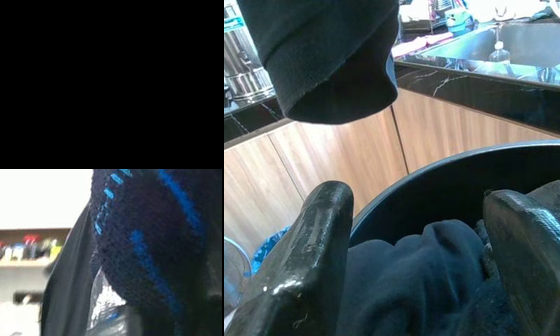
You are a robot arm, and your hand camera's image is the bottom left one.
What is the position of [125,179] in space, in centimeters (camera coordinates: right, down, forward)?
(0.3, -1.4, 5.4)

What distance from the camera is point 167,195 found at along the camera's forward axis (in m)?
0.053

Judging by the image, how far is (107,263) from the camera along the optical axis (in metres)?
0.057

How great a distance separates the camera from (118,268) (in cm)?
5.6

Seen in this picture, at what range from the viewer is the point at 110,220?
0.184 feet

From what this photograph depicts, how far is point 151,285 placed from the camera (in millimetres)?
55

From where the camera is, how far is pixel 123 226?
0.180 feet

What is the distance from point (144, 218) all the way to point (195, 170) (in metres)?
0.013

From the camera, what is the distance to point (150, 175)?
0.175 feet

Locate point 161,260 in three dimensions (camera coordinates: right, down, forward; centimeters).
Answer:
(0.9, 0.1, 5.4)

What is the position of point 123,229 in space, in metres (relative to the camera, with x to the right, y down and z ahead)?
(0.002, -0.004, 0.055)

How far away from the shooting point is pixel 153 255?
2.13 inches

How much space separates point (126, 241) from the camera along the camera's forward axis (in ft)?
0.180
